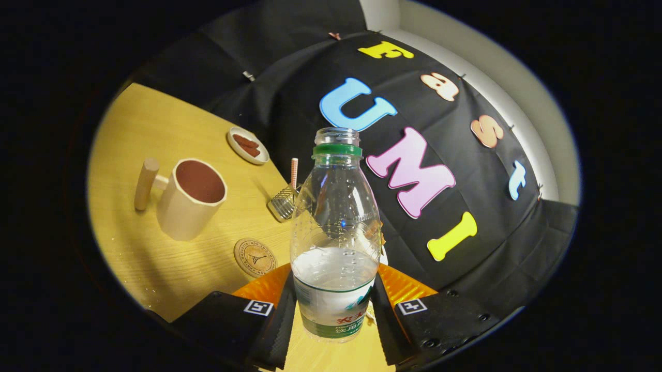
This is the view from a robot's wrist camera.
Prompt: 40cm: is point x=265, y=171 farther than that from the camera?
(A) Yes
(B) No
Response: (A)

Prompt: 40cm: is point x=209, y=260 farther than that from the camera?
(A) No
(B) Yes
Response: (A)

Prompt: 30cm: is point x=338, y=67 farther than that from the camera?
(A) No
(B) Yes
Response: (B)

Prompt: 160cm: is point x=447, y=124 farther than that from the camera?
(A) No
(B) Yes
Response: (A)

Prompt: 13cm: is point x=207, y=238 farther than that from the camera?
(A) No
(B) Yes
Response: (B)

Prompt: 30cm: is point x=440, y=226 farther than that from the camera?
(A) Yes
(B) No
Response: (A)

